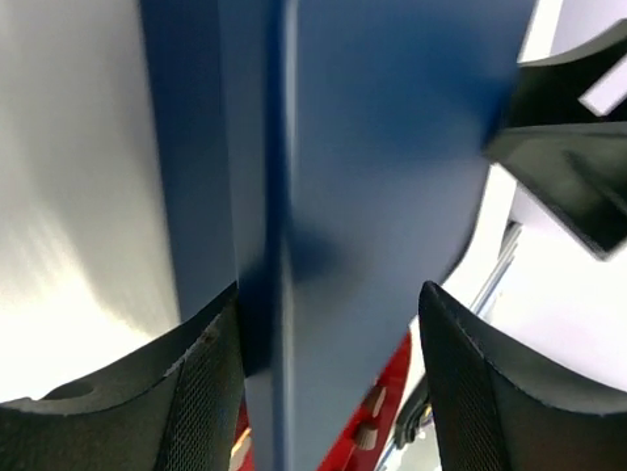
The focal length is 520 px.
est. distance the surface at (398, 188) to the surface at (242, 198):
0.062 meters
the surface at (323, 108) depth value:
0.105 meters
the surface at (75, 333) camera depth:
0.171 meters
depth of the surface at (398, 188):
0.158 meters
the surface at (242, 198) distance from lens:
0.113 meters
